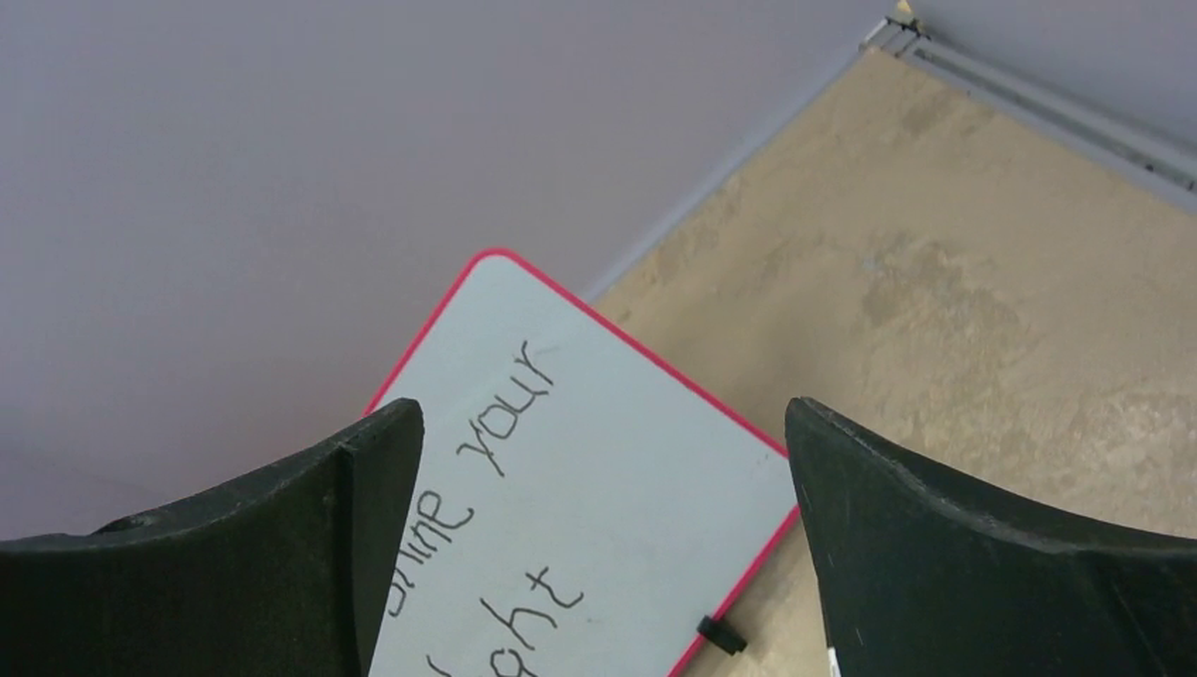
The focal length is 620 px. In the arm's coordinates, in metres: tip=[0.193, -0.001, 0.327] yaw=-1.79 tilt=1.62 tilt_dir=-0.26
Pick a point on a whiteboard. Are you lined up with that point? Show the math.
Whiteboard: at (600, 515)
Where the gripper would land, going straight down: (1019, 671)
Gap right in the picture ≈ -0.199 m
Gap up in the picture ≈ 0.116 m
Picture right, in the arm's axes = (cos(yaw), sin(yaw)) = (cos(-1.79), sin(-1.79)) = (-0.217, -0.976)
Picture up, in the arm's axes = (-sin(yaw), cos(yaw)) = (0.976, -0.217)
Move = gap right · picture right + gap up · picture up = -0.199 · (-0.217, -0.976) + 0.116 · (0.976, -0.217) = (0.156, 0.169) m
Goal = tip + move = (0.193, -0.001) + (0.156, 0.169) = (0.349, 0.168) m
Length of the move = √(0.156² + 0.169²) = 0.230 m
Lined up (within 0.02 m)? 0.230 ≥ 0.02, so no
